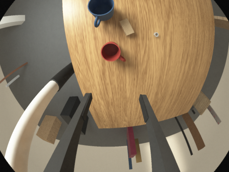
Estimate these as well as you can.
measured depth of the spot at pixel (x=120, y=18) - 247 mm
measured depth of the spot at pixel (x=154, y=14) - 223 mm
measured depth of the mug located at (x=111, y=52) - 325 mm
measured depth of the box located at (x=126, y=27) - 249 mm
